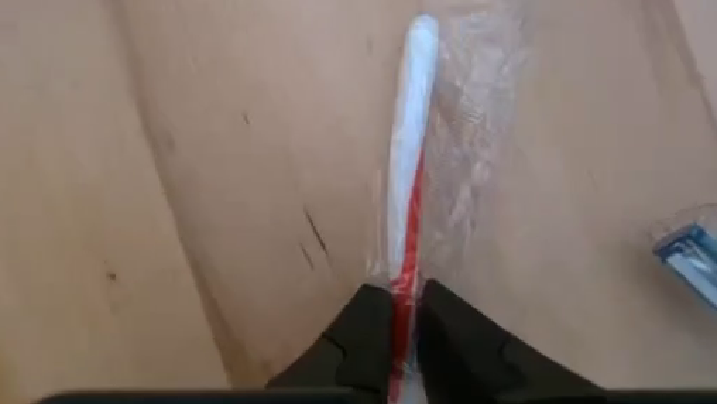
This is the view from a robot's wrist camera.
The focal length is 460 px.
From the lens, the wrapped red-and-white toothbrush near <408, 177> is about 11.2 centimetres away.
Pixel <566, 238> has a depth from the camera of 11.5 centimetres.
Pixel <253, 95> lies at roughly 11.4 centimetres from the camera.
